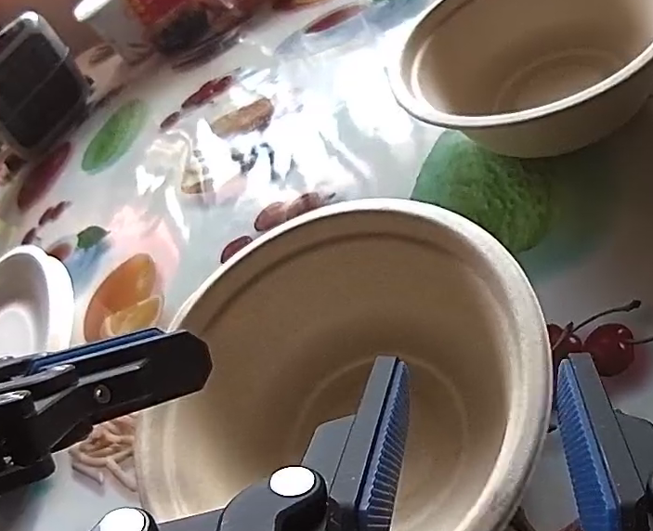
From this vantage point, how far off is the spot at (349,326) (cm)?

~20.5 cm

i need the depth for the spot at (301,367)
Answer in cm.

~21.0 cm

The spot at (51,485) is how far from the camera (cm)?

~27.9 cm

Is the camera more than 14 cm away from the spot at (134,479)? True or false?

True

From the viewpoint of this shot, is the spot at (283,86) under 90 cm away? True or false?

True

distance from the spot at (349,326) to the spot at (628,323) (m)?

~0.097 m

